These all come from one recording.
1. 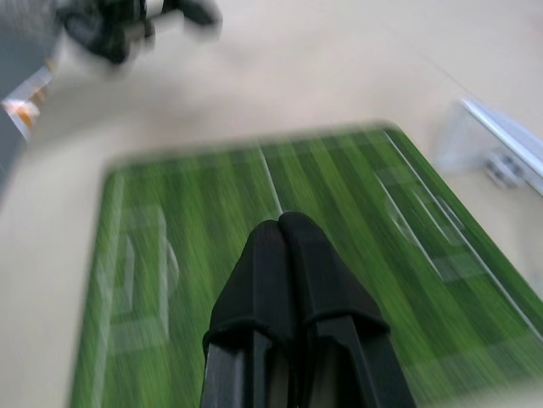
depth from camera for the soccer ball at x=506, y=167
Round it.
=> It's about 25 centimetres away.
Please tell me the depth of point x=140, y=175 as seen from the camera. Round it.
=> Roughly 24 centimetres.
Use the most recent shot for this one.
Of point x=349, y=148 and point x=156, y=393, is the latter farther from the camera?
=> No.
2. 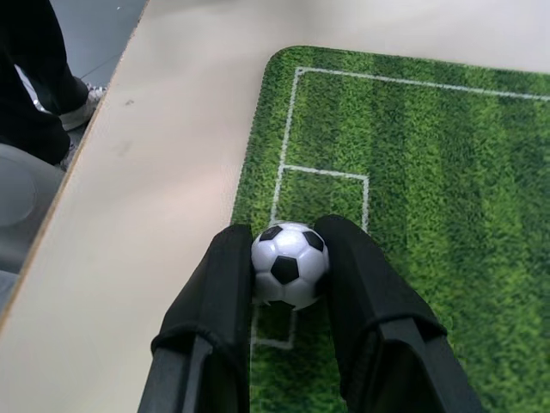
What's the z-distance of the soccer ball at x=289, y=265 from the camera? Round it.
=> Approximately 8 centimetres.
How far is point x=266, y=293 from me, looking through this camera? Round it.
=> Point x=266, y=293 sits about 8 centimetres away.
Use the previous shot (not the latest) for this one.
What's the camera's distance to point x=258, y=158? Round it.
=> Depth: 25 centimetres.
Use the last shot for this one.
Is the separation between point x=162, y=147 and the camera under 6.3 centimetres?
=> No.
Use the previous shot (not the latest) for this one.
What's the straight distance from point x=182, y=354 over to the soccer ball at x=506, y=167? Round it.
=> 26 centimetres
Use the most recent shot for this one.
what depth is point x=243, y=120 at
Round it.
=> Roughly 13 centimetres from the viewpoint.
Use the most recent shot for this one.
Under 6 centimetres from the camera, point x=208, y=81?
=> No.
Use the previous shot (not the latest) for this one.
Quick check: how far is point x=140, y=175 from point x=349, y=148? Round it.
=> The distance is about 16 centimetres.
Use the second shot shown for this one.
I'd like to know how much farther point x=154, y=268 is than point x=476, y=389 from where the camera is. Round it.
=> The gap is 2 centimetres.
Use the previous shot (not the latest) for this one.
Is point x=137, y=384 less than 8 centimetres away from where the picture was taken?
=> No.
